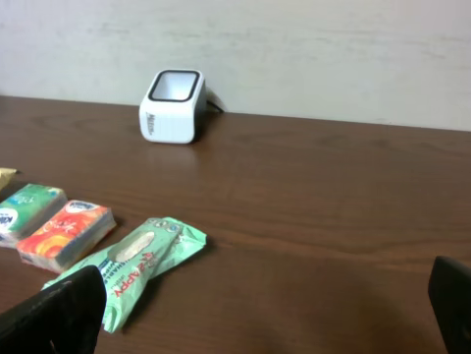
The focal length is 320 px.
Q: Left or right of the claw is the mint-green packet seen at <164, 241>? Tell me briefly.
A: Left, judging by the image.
